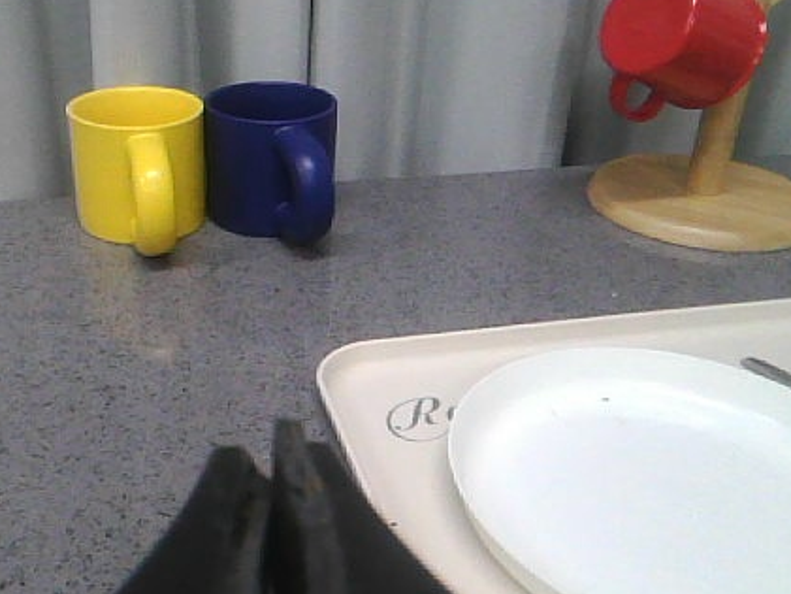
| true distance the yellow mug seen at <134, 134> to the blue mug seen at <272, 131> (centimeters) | 8 |
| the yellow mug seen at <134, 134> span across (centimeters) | 8 |
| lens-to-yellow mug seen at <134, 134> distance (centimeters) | 56 |
